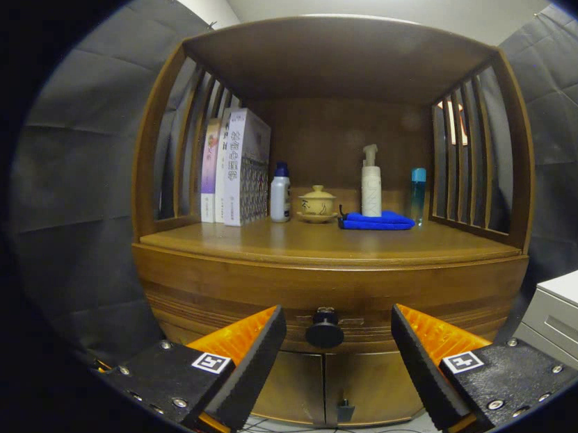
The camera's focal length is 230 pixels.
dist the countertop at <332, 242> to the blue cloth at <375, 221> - 141 mm.
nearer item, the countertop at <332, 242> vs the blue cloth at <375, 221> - The countertop.
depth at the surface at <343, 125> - 552 mm.
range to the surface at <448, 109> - 381 mm.
